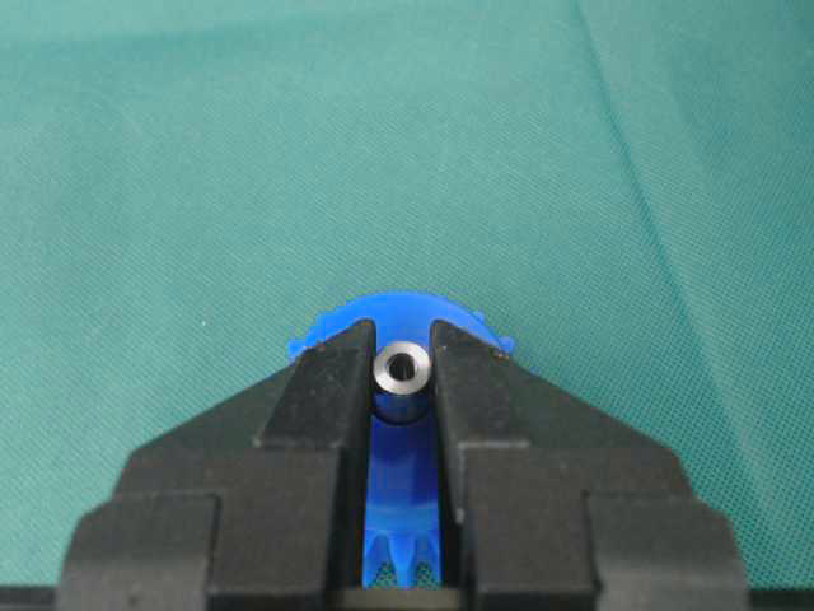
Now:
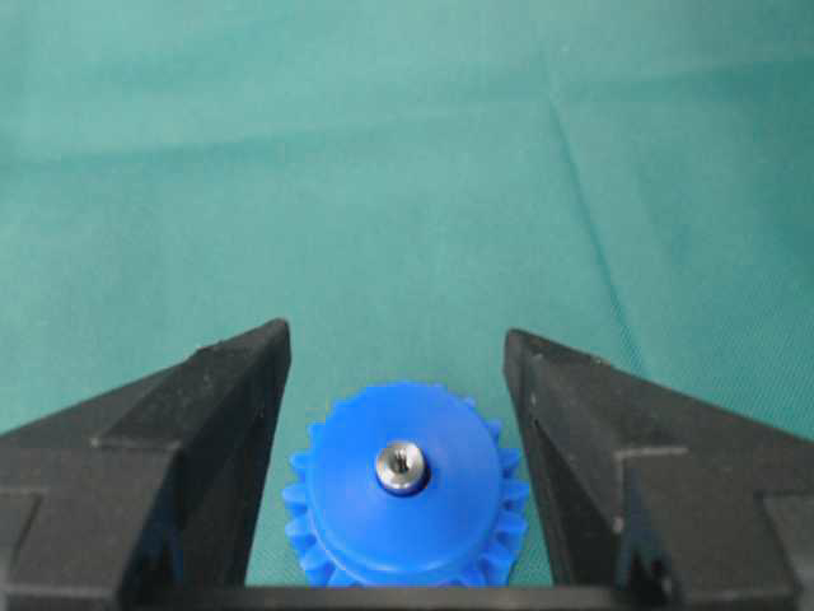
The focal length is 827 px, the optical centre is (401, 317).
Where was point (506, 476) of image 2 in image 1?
hidden
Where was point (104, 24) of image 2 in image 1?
out of view
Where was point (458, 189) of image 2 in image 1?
[464, 82]
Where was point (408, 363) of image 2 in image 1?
[406, 277]
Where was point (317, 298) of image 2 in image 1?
[302, 204]
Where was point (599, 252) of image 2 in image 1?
[625, 153]
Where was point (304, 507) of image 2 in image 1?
hidden
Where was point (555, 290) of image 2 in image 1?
[574, 196]
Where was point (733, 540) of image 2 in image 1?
on the gripper
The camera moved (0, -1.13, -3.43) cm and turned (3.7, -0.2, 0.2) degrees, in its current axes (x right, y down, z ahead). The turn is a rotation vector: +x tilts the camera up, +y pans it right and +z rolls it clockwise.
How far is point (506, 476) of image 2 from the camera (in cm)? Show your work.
Match in image 1: hidden, so can't triangulate
Estimated depth ≈ 22.1 cm
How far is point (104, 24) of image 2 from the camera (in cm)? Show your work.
Match in image 1: out of view, so can't triangulate
Estimated depth ≈ 36.1 cm
